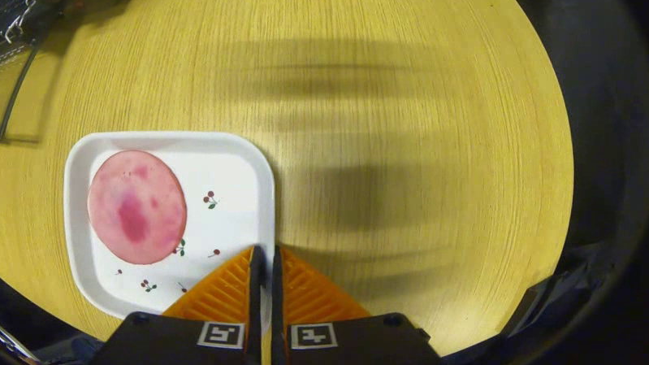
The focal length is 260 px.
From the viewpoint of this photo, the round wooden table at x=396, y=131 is 144 millimetres away.
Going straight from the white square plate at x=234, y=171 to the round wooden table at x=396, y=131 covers 94 millimetres.
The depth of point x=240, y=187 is 136 millimetres.
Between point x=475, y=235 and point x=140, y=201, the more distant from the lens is point x=475, y=235.
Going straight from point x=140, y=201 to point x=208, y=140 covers 60 millimetres.
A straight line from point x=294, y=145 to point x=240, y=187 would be 39 millimetres long.
